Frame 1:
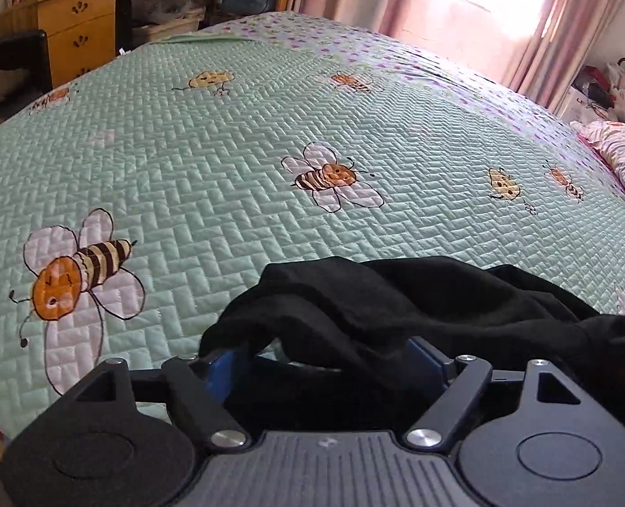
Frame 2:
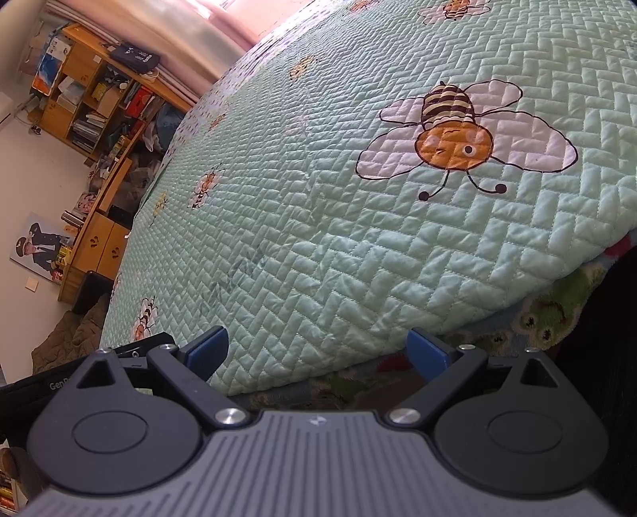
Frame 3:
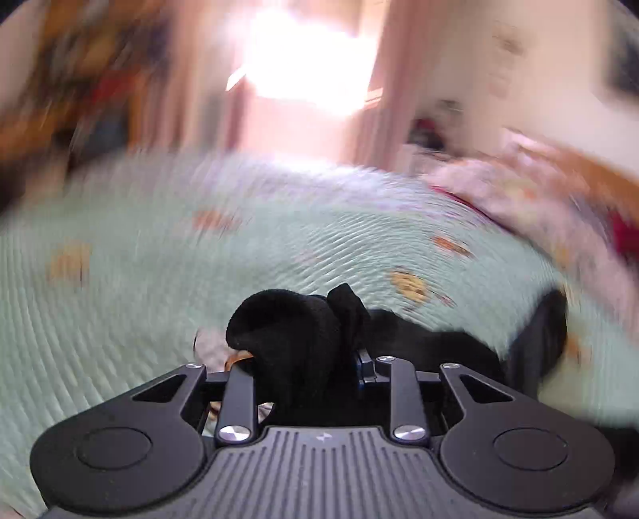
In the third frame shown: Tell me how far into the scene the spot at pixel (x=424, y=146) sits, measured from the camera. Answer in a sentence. The distance from the camera to the spot at pixel (x=424, y=146) is 2053 mm.
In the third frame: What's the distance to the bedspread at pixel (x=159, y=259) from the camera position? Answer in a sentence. The picture puts the bedspread at pixel (x=159, y=259) at a depth of 401 mm.
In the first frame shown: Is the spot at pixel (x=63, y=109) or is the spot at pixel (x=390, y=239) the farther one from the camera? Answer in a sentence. Of the spot at pixel (x=63, y=109) and the spot at pixel (x=390, y=239), the one farther from the camera is the spot at pixel (x=63, y=109).
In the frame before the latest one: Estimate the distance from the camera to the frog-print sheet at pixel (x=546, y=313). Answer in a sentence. The distance between the lens and the frog-print sheet at pixel (x=546, y=313) is 155 mm.
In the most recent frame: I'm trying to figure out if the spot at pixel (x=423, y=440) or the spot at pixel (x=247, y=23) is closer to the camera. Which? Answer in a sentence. From the camera's viewpoint, the closer of the spot at pixel (x=423, y=440) and the spot at pixel (x=247, y=23) is the spot at pixel (x=423, y=440).
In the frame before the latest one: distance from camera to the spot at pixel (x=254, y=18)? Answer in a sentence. From where the picture was taken, the spot at pixel (x=254, y=18) is about 1834 mm away.
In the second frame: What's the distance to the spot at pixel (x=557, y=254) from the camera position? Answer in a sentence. The distance from the camera to the spot at pixel (x=557, y=254) is 139 mm.
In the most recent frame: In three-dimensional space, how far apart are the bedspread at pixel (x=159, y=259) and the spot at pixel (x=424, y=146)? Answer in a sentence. The estimated distance from the spot at pixel (x=424, y=146) to the bedspread at pixel (x=159, y=259) is 2168 mm.
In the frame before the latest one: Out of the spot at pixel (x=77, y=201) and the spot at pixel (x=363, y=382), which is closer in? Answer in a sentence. Between the spot at pixel (x=77, y=201) and the spot at pixel (x=363, y=382), the lens is nearest to the spot at pixel (x=363, y=382).
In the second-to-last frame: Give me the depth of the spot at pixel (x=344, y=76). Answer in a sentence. The spot at pixel (x=344, y=76) sits 412 mm from the camera.
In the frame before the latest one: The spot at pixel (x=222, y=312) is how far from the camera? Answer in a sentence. The camera sees the spot at pixel (x=222, y=312) at a depth of 338 mm.
